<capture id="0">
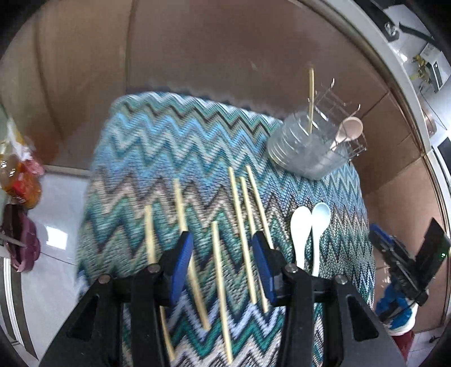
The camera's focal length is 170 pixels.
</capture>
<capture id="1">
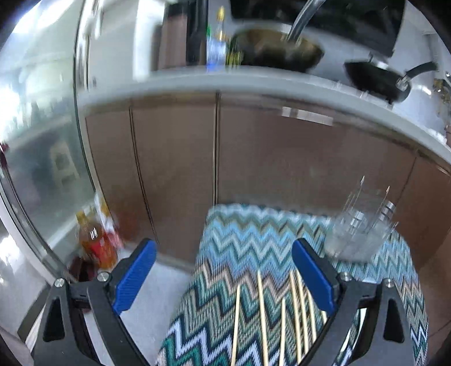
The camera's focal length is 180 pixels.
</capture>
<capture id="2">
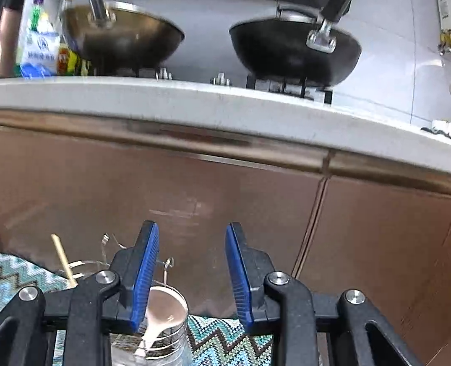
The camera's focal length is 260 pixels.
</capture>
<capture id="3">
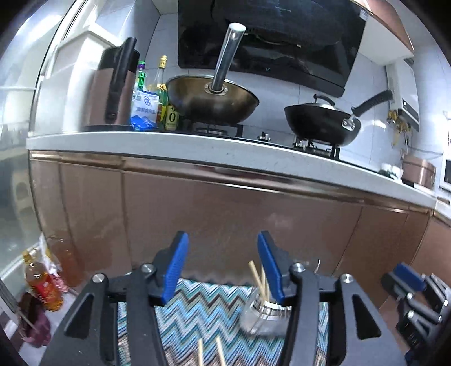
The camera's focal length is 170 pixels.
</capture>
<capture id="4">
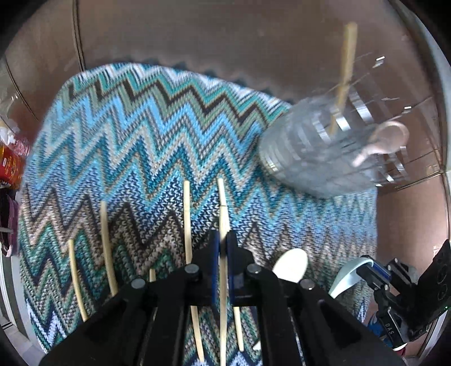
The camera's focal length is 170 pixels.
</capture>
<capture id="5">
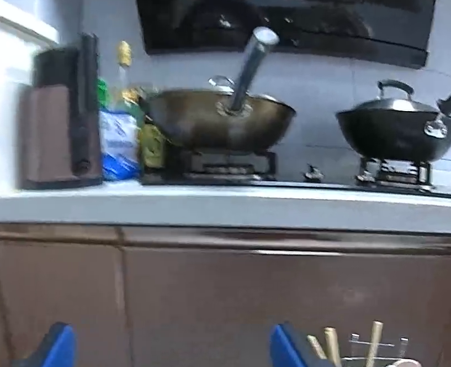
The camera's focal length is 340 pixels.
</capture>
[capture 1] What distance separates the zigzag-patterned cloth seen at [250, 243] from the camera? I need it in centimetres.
37

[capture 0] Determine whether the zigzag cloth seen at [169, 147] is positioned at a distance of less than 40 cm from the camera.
yes

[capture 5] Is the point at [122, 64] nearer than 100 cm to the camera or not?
yes

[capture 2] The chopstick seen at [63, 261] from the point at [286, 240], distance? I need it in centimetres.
28

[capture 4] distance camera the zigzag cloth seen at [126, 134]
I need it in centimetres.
14

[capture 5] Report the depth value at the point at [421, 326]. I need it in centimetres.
48

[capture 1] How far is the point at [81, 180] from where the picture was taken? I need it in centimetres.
71

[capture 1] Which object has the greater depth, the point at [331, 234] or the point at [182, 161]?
point at [182, 161]

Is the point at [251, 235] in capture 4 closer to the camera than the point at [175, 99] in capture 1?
yes

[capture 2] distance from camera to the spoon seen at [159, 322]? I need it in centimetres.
22

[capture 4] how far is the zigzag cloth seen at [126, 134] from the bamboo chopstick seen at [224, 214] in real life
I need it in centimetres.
12

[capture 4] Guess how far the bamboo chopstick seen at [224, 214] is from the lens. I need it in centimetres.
15

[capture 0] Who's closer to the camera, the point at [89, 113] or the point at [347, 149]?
point at [347, 149]

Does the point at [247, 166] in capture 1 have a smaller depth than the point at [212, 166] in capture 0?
no

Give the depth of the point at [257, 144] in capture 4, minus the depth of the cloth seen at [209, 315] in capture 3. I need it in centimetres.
-11

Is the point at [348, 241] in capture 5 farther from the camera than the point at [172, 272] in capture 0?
yes

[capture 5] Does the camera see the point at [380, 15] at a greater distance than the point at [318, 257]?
yes

